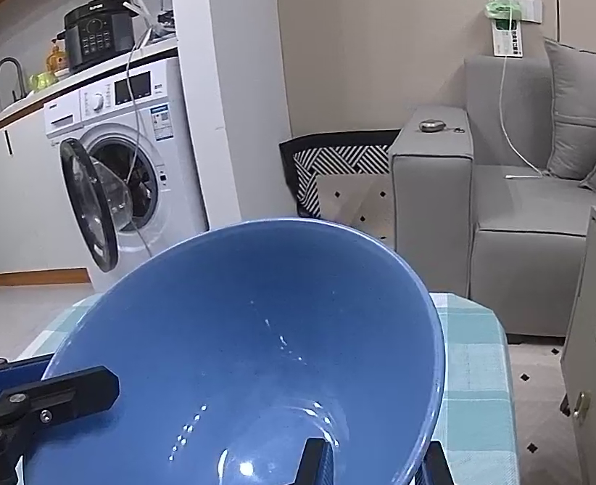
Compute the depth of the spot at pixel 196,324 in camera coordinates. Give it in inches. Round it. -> It's roughly 8 inches from the lens.
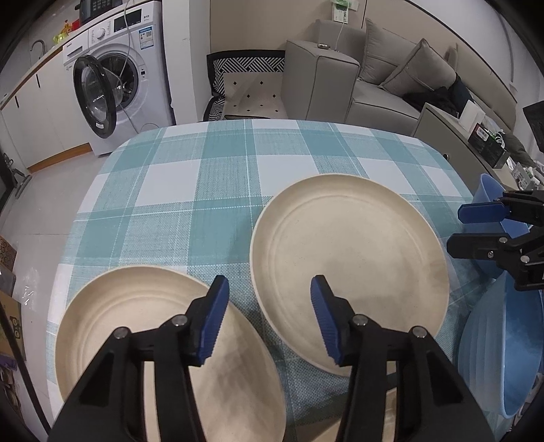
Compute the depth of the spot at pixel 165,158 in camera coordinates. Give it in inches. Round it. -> It's roughly 10 inches from the lens.
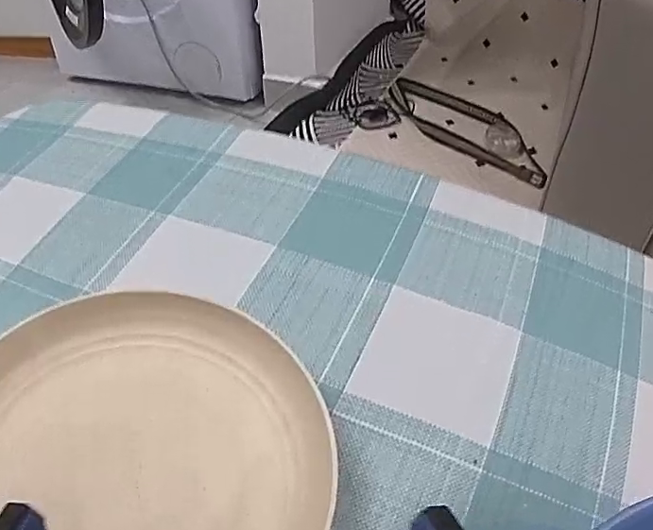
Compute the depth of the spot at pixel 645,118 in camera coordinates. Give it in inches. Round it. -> It's roughly 28 inches from the lens.
